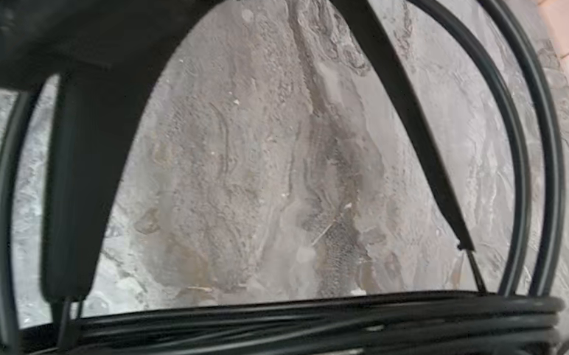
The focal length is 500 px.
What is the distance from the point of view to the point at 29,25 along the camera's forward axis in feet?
0.316

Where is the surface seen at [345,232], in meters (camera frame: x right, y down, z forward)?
(0.047, 0.039, 0.374)

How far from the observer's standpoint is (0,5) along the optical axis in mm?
99

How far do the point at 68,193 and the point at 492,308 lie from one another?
0.129 m

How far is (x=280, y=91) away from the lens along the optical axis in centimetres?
38.3

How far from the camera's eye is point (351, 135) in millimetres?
399

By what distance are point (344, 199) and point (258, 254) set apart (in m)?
0.081

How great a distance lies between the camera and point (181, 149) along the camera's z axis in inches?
13.45

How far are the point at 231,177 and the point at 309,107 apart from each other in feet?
0.284

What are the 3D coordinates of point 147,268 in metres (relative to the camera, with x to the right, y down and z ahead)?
(-0.080, 0.051, 0.315)

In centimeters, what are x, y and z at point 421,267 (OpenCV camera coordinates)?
(11.3, 6.8, 39.3)

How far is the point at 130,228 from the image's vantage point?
0.316 m

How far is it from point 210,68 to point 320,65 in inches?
3.61

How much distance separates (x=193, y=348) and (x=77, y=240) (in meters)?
0.059

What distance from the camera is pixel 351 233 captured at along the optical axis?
376 mm

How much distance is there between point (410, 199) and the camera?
407 millimetres

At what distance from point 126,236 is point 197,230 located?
42 millimetres

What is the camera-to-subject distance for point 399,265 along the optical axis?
386 millimetres
